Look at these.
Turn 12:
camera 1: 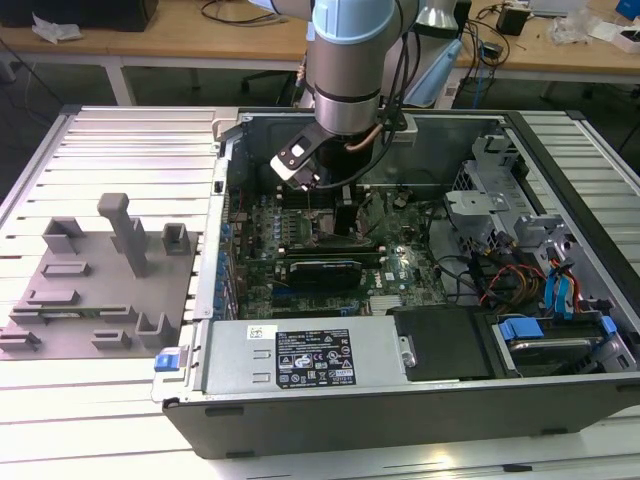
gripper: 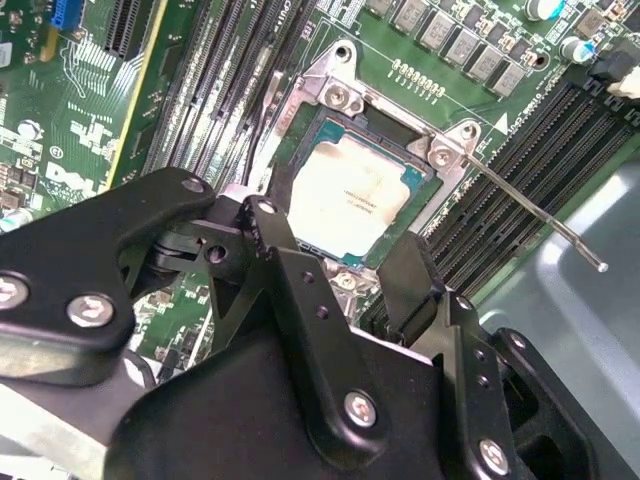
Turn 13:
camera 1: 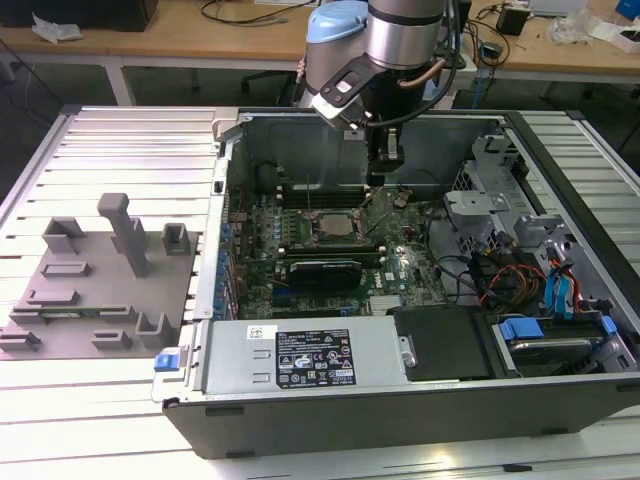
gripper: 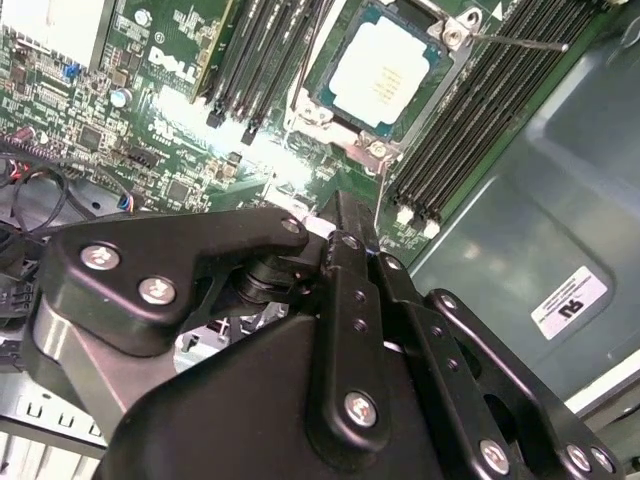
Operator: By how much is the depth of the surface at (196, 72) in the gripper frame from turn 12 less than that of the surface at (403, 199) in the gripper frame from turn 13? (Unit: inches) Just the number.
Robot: 4
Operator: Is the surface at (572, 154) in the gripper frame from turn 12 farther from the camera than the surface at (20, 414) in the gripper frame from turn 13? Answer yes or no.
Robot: No
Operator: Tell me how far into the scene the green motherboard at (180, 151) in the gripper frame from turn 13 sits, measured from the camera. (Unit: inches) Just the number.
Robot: 10
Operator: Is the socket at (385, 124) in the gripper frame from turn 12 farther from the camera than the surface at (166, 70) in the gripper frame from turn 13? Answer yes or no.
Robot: No
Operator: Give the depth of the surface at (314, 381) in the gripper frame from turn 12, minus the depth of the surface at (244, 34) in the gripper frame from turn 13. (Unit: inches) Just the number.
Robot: -6
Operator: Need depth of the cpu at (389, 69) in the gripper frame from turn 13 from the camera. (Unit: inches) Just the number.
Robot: 8
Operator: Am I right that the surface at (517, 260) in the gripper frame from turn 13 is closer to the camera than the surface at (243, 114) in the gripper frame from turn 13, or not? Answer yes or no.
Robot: Yes
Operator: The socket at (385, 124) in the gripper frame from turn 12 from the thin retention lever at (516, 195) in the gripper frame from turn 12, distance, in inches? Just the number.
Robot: 2
